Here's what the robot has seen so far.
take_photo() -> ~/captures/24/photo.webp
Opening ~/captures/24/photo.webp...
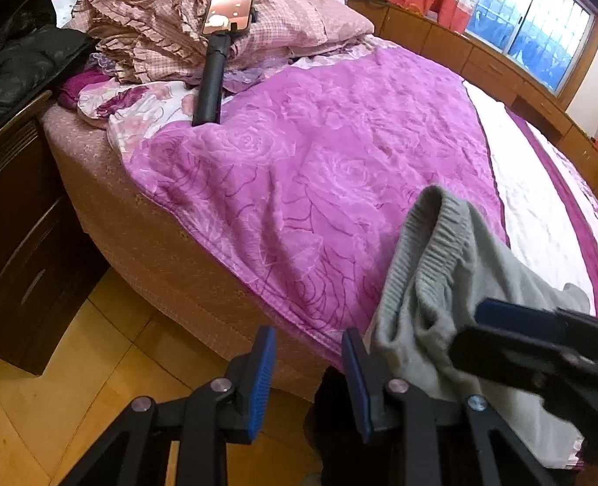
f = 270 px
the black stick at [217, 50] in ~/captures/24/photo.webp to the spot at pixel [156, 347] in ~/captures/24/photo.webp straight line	59.6cm
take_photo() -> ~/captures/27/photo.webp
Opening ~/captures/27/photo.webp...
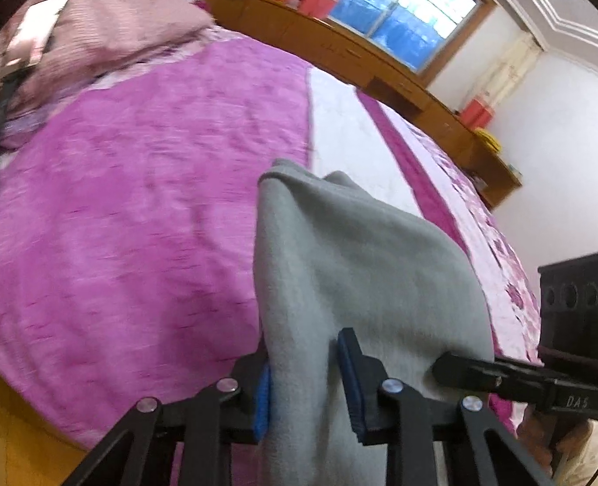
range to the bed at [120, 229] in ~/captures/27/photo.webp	19.7cm
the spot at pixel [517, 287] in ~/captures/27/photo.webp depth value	66.4cm
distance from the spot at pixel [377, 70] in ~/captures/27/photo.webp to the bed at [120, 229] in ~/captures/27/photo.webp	246.3cm
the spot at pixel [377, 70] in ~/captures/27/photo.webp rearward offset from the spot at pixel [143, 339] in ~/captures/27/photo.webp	179.2cm
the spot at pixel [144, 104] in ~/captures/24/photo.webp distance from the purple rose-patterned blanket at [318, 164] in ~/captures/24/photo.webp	22.0cm
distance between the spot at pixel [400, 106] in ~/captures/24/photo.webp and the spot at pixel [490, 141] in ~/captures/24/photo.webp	25.4cm
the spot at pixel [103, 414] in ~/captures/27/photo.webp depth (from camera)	11.0cm
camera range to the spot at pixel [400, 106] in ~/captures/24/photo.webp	43.2cm
